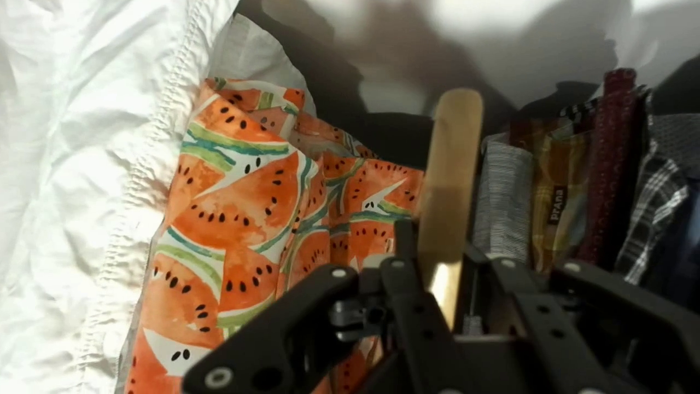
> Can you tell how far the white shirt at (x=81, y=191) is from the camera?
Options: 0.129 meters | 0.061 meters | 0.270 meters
0.270 meters
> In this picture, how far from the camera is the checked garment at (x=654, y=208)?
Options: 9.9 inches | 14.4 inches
9.9 inches
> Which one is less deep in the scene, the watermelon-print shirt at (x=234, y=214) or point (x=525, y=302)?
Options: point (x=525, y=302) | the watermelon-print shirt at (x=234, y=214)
point (x=525, y=302)
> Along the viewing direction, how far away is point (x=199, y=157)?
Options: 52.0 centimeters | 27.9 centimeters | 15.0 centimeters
27.9 centimeters
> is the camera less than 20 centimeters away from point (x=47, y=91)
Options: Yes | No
No
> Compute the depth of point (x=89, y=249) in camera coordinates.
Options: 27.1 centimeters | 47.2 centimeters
27.1 centimeters
